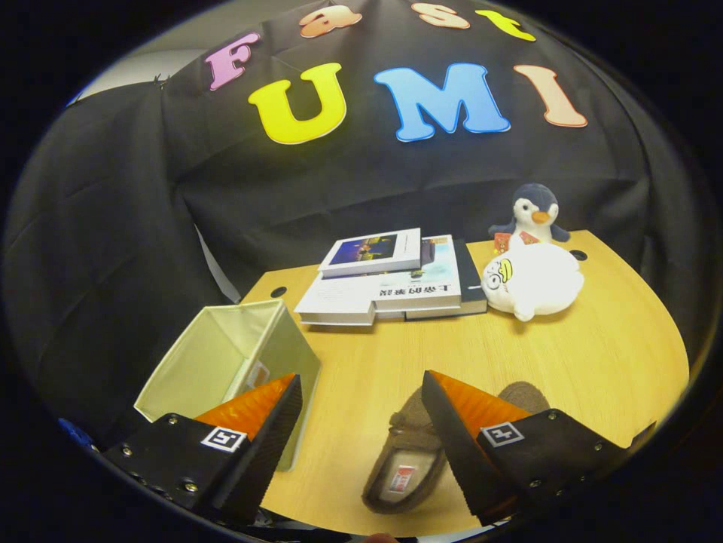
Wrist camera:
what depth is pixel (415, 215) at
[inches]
29.8 in.
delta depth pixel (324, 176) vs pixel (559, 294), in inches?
16.2 in.
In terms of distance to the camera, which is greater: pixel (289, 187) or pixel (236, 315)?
Pixel (289, 187).
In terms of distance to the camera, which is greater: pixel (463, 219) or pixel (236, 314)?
Pixel (463, 219).
